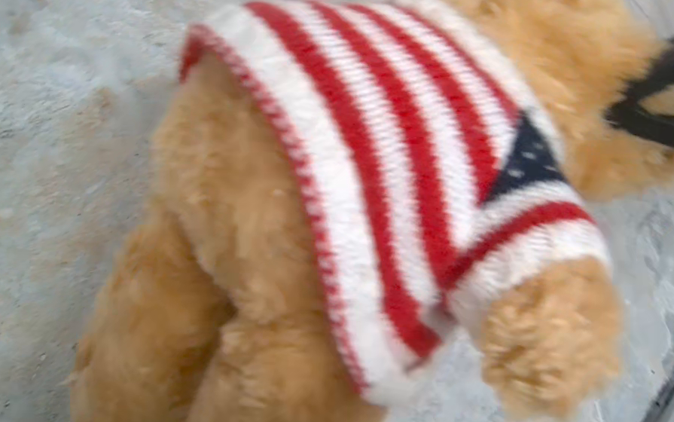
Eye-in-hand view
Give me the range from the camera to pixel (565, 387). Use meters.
0.123 m.

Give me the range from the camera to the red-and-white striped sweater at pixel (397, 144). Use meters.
0.129 m.

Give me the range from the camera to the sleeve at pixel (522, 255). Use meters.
0.128 m.

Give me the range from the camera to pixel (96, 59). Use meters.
0.311 m.

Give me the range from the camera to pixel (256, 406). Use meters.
0.139 m.

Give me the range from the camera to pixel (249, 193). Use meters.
0.132 m.

